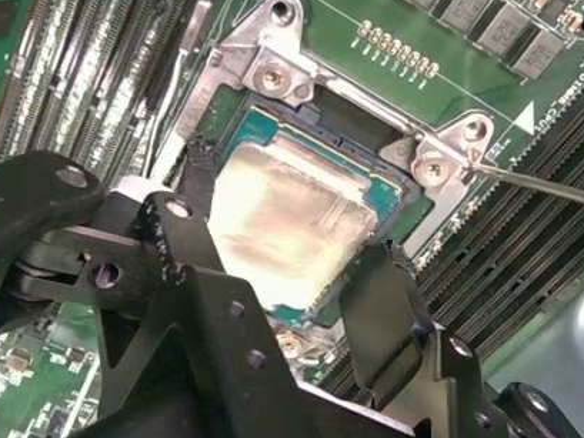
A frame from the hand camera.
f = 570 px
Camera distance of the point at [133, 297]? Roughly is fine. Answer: Around 0.10m.
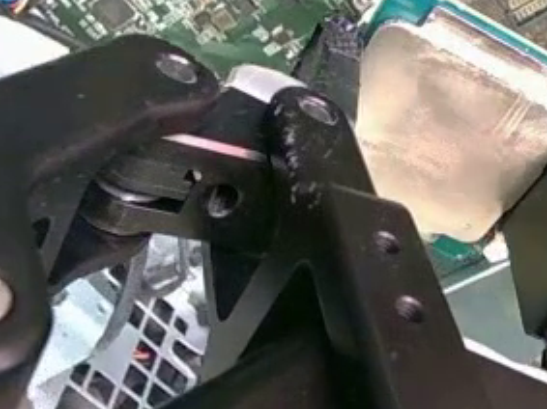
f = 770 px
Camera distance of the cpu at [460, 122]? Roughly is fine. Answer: Around 0.14m.
